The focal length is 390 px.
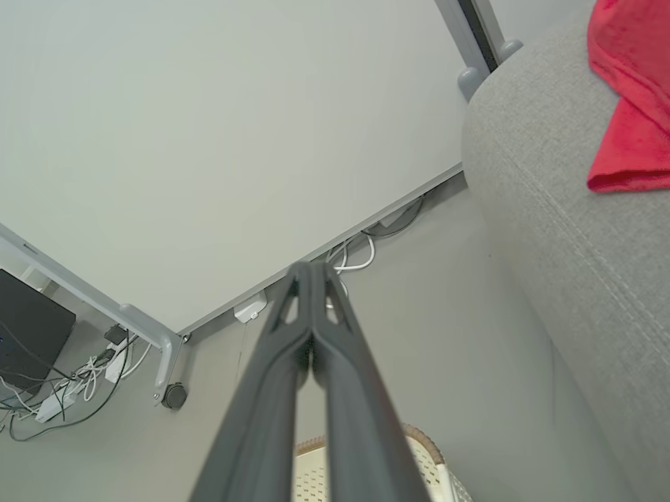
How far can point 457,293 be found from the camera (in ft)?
2.27

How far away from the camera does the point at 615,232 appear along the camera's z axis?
21.6 centimetres

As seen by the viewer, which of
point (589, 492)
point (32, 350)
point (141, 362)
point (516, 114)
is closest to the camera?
point (516, 114)

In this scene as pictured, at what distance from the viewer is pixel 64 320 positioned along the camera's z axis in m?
2.05

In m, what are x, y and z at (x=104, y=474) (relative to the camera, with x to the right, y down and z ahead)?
(-0.608, 0.591, 0.957)

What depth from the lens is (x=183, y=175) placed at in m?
0.76

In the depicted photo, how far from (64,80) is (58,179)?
8.23 inches

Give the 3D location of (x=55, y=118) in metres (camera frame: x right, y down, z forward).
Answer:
(-0.514, -0.245, 0.669)

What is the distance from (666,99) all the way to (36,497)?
1.63 meters

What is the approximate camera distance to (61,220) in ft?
2.64

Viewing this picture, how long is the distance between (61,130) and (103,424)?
0.91 m

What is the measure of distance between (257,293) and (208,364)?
9.01 inches

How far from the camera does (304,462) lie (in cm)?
47.1

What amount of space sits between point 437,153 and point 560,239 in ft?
1.84

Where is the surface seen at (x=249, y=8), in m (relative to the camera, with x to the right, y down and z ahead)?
(-0.134, -0.383, 0.594)

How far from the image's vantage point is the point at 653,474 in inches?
7.40

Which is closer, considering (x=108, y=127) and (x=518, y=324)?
(x=518, y=324)

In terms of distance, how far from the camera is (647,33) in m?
0.23

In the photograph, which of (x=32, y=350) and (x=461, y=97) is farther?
(x=32, y=350)

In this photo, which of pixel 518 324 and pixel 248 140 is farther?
pixel 248 140

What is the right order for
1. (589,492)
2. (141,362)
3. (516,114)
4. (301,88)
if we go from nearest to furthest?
1. (516,114)
2. (589,492)
3. (301,88)
4. (141,362)

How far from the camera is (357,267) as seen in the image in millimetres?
894

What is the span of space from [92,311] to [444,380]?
2.02 metres
